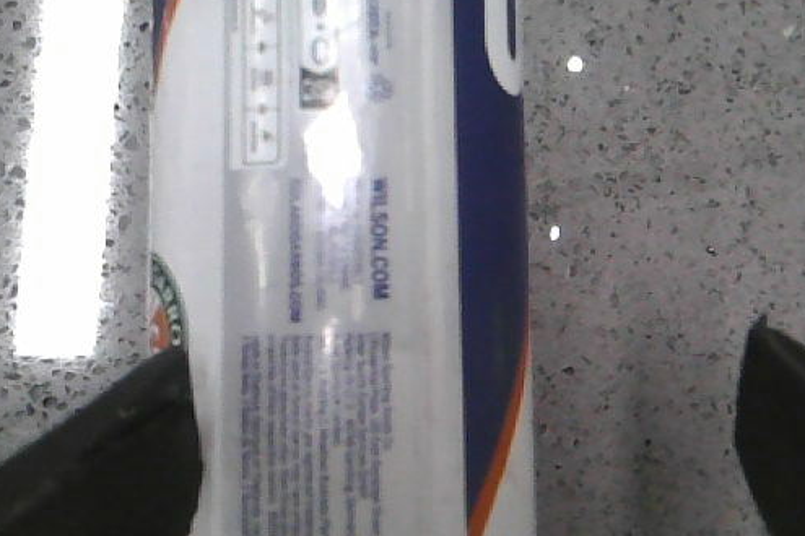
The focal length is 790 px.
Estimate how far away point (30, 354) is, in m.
0.17
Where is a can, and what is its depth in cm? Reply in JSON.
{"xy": [340, 226], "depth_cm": 10.6}
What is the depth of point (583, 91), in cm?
20.5
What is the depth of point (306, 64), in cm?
10.7
